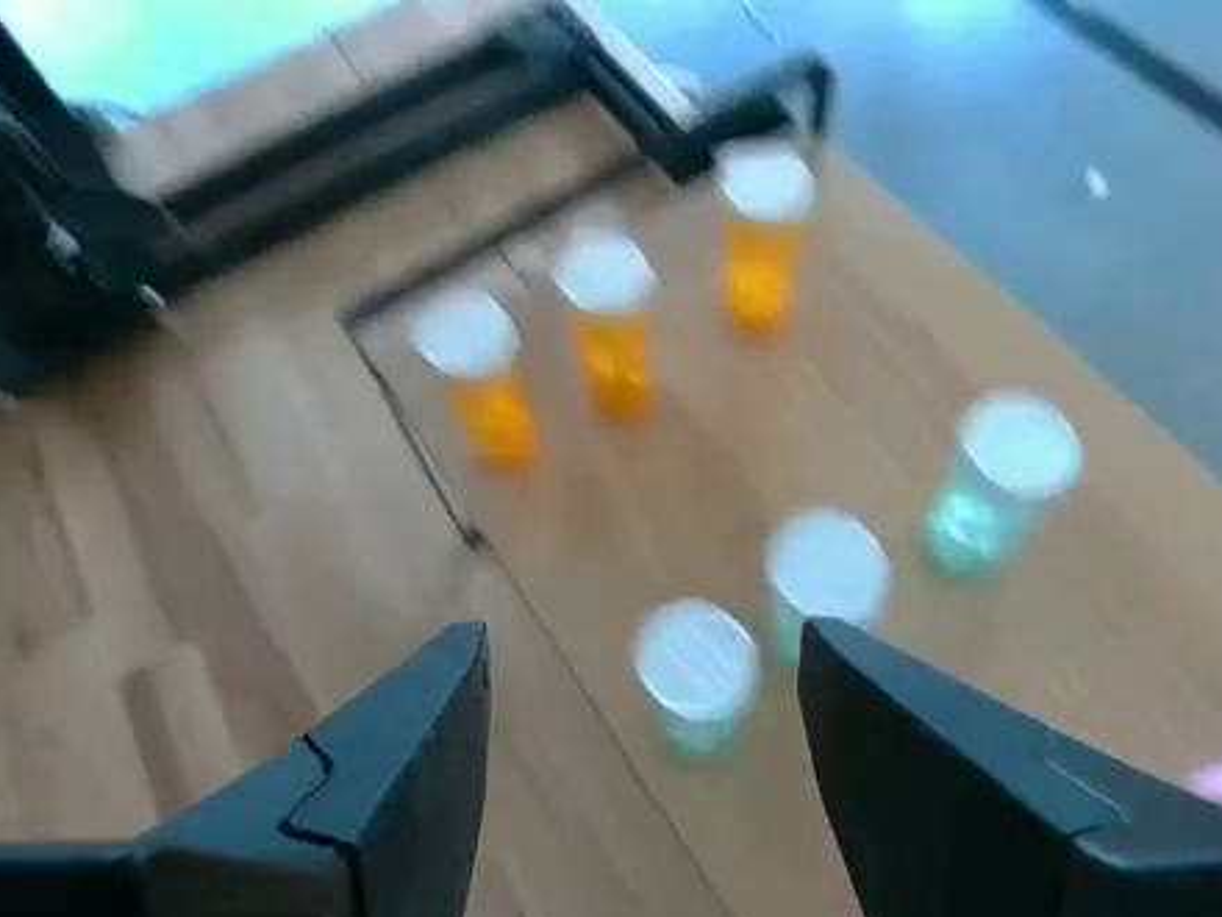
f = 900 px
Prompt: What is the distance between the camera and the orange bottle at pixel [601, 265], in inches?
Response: Around 10.1 in

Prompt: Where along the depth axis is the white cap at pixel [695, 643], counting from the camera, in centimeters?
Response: Around 20.5 cm

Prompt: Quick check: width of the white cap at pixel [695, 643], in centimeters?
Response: Around 2.7 cm

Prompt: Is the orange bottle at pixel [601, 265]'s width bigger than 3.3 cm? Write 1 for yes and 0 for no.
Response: 0

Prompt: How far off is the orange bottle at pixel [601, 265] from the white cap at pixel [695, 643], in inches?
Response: Around 4.5 in

